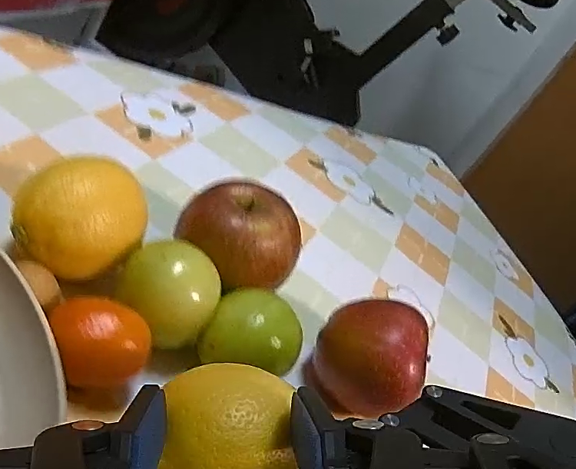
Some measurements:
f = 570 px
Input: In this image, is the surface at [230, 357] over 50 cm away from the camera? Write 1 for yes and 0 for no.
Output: 0
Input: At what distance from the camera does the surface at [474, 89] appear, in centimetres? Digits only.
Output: 142.9
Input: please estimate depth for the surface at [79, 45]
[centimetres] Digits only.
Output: 127.2
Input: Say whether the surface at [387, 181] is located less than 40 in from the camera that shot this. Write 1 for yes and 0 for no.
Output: 1
